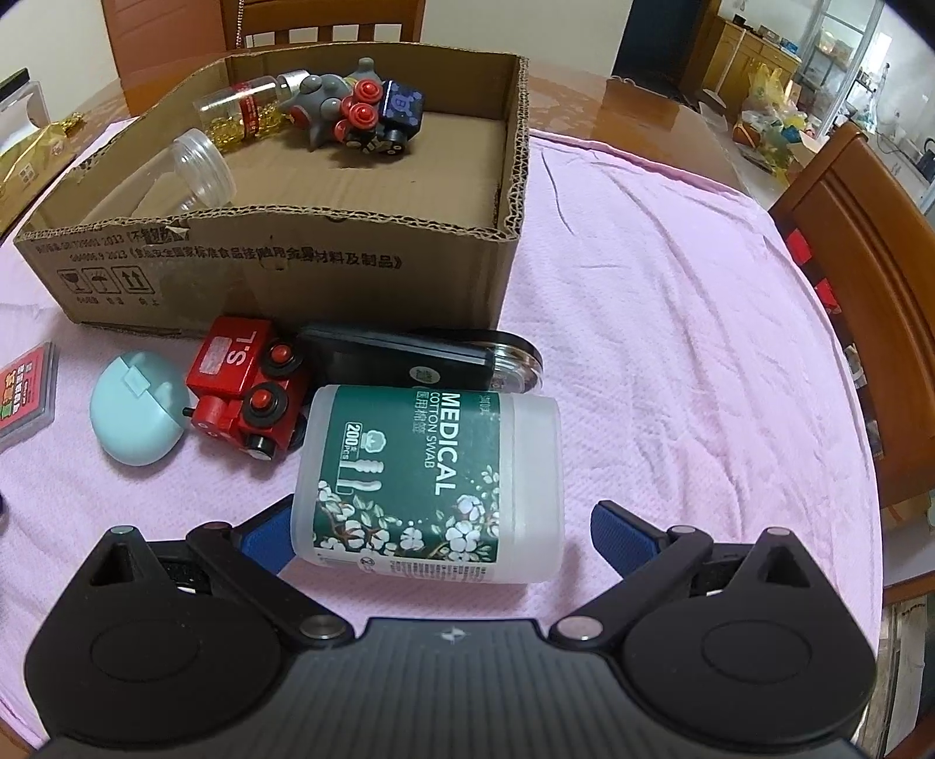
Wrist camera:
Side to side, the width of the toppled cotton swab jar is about 0.080 m.
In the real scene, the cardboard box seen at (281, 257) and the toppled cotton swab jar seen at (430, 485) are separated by 0.093 m, point to point.
